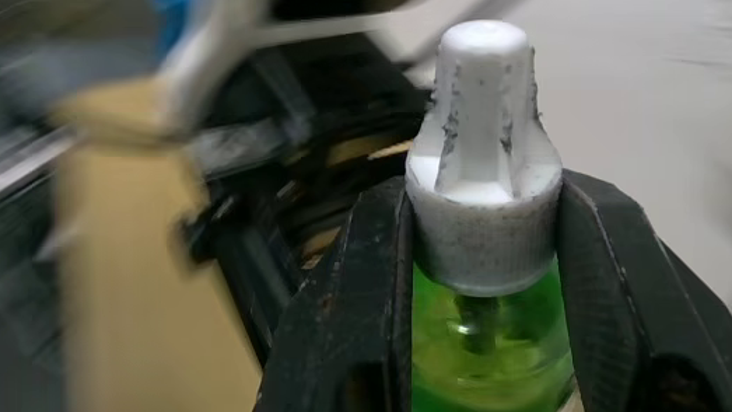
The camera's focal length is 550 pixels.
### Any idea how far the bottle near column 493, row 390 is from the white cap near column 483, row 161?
4.8 cm

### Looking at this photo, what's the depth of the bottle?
10.3 cm

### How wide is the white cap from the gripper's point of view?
2.5 cm

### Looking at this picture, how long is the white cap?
4.4 cm

